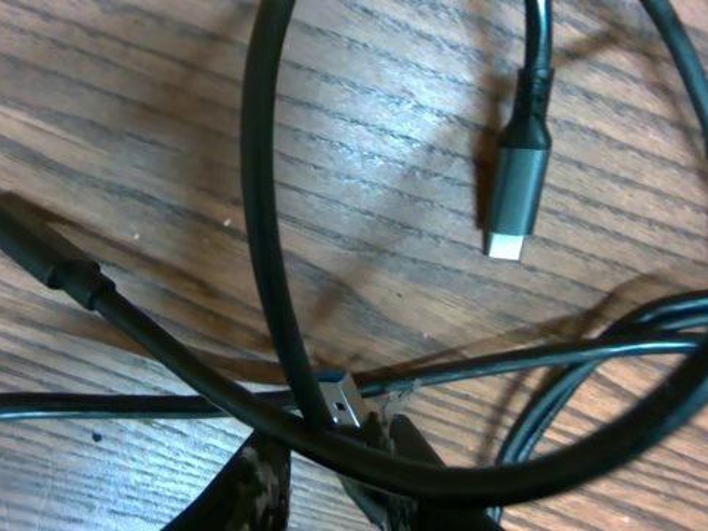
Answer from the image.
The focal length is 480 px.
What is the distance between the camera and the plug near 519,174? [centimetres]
approx. 10cm
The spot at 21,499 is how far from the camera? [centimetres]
approx. 11cm
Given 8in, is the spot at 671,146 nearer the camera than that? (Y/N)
Y
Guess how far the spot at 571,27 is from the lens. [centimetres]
approx. 11cm
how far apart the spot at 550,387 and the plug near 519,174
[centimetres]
approx. 6cm
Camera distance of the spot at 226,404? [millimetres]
approx. 84mm
